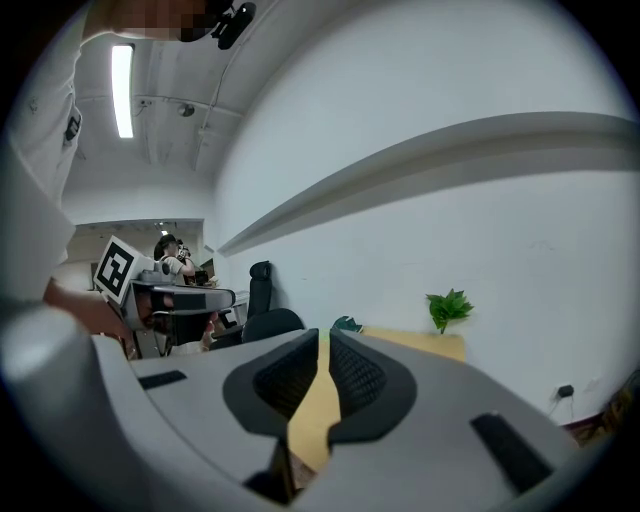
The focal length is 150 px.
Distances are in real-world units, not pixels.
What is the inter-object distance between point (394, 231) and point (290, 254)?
2.571 ft

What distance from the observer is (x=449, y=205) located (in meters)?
0.471

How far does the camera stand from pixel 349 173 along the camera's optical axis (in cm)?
64.2

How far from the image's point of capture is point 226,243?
78.64 inches

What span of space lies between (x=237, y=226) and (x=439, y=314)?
6.077 ft

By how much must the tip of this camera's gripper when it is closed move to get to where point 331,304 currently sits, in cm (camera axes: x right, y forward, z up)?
(7.0, 81.0, -25.3)

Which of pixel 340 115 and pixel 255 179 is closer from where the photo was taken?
pixel 340 115

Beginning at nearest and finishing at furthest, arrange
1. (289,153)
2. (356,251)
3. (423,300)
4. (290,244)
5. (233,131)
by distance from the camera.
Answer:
(423,300) → (356,251) → (289,153) → (290,244) → (233,131)

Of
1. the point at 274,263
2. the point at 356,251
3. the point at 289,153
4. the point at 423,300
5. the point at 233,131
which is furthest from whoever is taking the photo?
the point at 233,131

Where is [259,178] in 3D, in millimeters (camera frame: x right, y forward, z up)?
(-521, 1140, 649)

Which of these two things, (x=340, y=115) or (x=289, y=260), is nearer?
(x=340, y=115)

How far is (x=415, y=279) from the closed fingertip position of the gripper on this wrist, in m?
0.633

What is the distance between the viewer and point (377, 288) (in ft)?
2.321

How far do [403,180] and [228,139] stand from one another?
280.4 centimetres

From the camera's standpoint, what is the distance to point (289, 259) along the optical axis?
1.181 m

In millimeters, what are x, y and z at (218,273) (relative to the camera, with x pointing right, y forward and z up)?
(-2022, 2628, -353)

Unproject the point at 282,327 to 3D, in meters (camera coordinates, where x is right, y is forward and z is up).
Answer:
(-0.283, 1.019, -0.523)

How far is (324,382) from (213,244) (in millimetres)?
3135

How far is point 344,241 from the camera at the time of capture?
819 mm

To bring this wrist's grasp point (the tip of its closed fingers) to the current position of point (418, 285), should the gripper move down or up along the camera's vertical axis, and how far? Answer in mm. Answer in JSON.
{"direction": "down", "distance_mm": 75}

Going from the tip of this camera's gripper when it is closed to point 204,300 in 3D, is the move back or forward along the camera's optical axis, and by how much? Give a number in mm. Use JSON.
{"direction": "forward", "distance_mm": 53}

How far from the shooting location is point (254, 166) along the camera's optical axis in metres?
1.212

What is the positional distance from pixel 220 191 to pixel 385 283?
2815 mm

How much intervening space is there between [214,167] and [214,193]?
22.97 inches

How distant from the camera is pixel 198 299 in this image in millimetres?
154

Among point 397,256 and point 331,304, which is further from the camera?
point 331,304

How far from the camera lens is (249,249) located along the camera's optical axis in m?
1.744
